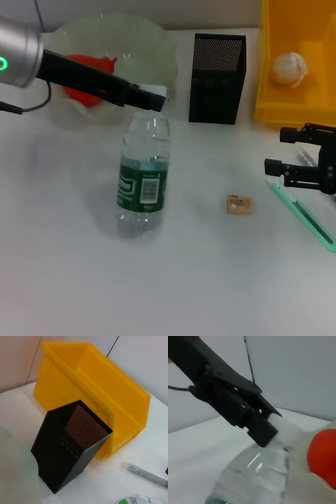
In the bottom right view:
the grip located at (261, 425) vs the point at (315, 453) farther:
point at (315, 453)
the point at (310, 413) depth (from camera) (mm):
806
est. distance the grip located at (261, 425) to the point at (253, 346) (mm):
624
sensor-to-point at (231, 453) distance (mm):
691
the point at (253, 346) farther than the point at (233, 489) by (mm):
618
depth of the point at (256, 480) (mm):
307
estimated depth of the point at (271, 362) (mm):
876
